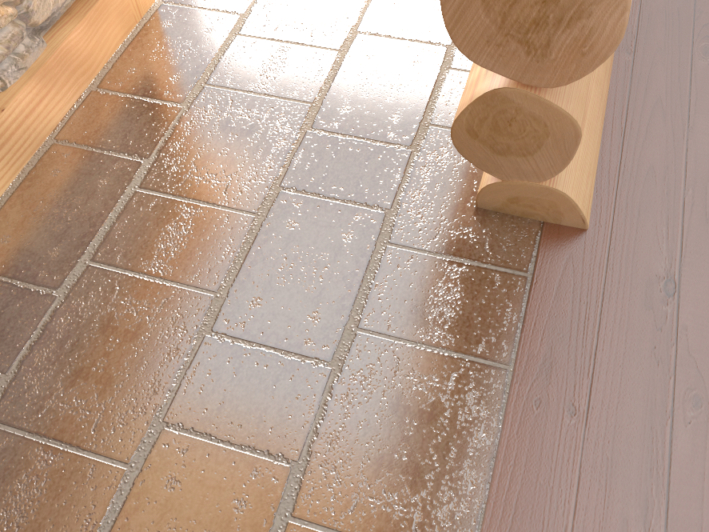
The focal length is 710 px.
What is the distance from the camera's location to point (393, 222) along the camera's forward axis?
2.11m

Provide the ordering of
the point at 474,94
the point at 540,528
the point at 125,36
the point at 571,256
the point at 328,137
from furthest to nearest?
the point at 125,36
the point at 328,137
the point at 571,256
the point at 474,94
the point at 540,528

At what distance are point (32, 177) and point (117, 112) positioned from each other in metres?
0.37

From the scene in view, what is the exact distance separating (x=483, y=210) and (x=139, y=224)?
104 centimetres

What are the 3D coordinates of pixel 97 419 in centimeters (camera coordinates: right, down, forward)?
(-64, 38, 176)

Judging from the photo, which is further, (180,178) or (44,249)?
(180,178)

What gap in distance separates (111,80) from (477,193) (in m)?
1.39

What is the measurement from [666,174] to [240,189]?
131 centimetres

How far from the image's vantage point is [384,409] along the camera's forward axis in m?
1.75

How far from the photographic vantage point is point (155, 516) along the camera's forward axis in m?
1.61

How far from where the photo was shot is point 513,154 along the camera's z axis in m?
1.92

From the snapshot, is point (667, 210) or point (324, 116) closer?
point (667, 210)

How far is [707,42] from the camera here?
2.55 metres

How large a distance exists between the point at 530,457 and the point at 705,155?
118 cm

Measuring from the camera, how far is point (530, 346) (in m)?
1.84

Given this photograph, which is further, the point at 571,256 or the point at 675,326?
the point at 571,256

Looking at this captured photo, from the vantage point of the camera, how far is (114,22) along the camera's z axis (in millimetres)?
2604

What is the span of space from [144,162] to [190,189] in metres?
0.21

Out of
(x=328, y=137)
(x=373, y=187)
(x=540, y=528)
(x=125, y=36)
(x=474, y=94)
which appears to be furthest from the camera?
(x=125, y=36)

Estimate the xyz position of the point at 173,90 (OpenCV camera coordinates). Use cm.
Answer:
(-64, -62, 250)

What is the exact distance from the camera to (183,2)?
9.26 ft

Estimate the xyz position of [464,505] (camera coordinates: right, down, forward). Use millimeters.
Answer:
(249, 540, 1608)

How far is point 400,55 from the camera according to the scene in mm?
2571
